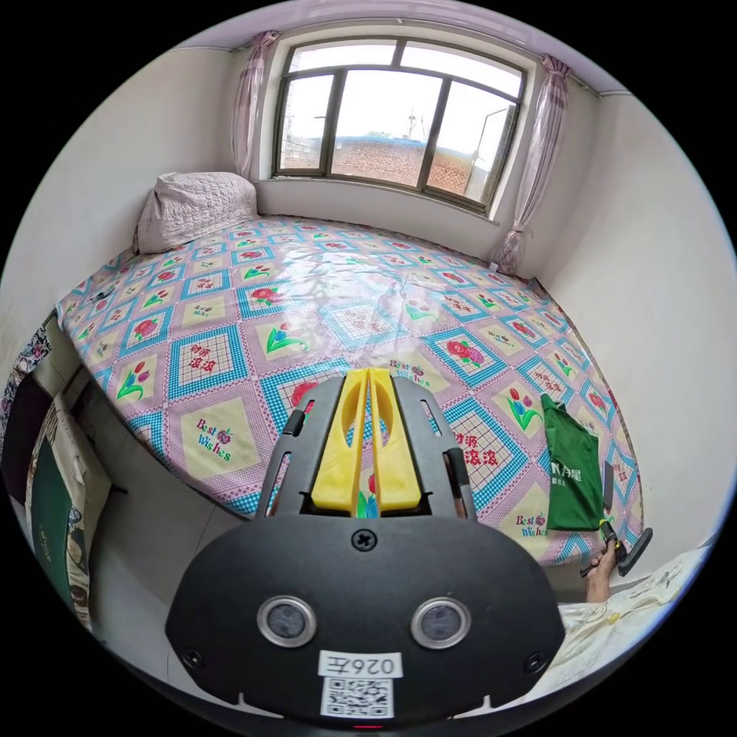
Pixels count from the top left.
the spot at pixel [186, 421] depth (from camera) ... 39.4 centimeters
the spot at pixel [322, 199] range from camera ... 157.8 centimeters
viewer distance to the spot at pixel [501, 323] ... 94.6 centimeters
